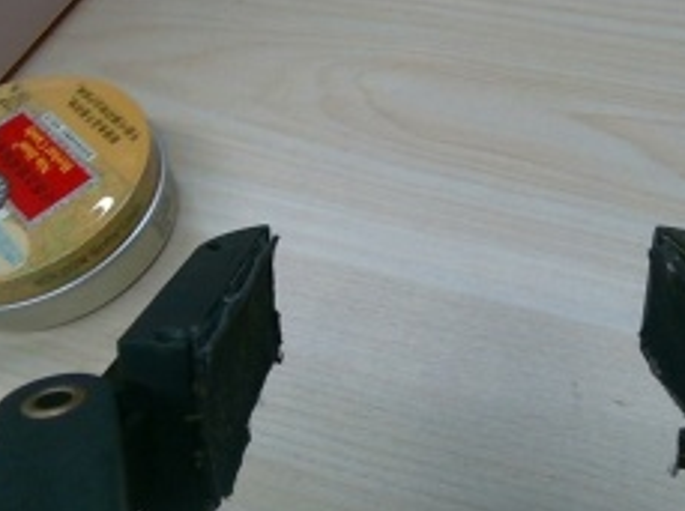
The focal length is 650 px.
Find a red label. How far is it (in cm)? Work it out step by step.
Pixel: (16, 198)
Edges: (7, 181), (55, 139)
Apparent span = √((55 - 7)² + (181 - 139)²) = 64 px
Real span ≈ 1.5 cm
Depth = focal length × real span / apparent span = 650 × 1.5 / 64 = 15.2 cm
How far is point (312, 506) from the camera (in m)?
0.138
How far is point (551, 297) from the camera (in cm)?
16.5
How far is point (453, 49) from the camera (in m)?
0.219
